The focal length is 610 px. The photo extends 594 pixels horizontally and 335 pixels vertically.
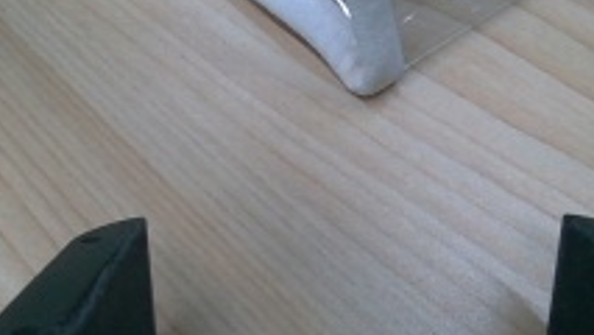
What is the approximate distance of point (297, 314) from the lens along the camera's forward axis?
0.105 meters

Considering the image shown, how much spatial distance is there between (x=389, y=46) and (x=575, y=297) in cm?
6.5

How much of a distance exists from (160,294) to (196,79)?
2.00 inches

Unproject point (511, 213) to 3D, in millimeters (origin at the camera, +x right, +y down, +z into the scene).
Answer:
(41, 9, 116)

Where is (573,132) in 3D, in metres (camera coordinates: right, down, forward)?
(0.058, -0.007, 0.127)

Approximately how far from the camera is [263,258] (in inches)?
4.36

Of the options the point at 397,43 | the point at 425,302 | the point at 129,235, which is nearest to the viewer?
the point at 129,235

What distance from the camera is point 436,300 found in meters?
0.106

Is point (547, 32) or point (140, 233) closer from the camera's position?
point (140, 233)

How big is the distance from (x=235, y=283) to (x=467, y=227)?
0.147 ft

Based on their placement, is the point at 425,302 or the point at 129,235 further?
the point at 425,302

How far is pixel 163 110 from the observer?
0.429 ft

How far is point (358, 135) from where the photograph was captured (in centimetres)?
12.7

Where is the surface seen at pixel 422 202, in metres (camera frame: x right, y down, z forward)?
(0.024, 0.007, 0.117)

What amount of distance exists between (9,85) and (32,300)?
8.3 centimetres

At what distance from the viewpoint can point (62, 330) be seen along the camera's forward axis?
6.1 centimetres

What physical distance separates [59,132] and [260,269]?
0.174 ft

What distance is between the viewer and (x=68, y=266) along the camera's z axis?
7.4 centimetres

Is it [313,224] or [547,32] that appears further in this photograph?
[547,32]

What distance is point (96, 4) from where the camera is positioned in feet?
0.491

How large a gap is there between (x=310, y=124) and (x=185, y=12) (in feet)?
0.147

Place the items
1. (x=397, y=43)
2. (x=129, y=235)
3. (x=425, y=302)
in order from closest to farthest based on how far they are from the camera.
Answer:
(x=129, y=235) < (x=425, y=302) < (x=397, y=43)

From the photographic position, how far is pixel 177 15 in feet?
0.482
